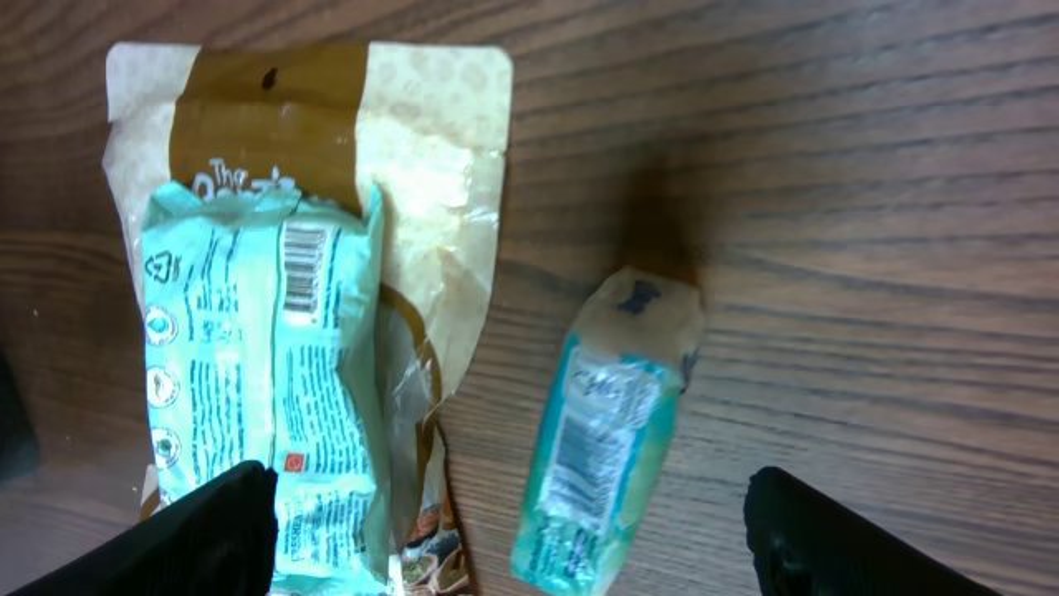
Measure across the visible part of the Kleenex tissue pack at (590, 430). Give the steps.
True size ≈ 2.7 cm
Endpoints: (543, 416), (667, 453)
Size in the image = √((667 − 543)² + (453 − 416)²) = 129 px
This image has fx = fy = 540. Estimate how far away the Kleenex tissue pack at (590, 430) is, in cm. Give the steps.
Depth = focal length × true size ÷ size in the image = 540 × 2.7 ÷ 129 = 11.3 cm
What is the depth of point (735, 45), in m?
0.126
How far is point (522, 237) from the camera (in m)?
0.161
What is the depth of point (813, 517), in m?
0.075
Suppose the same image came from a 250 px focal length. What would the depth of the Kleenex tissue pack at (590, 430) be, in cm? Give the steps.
Depth = focal length × true size ÷ size in the image = 250 × 2.7 ÷ 129 = 5.2 cm
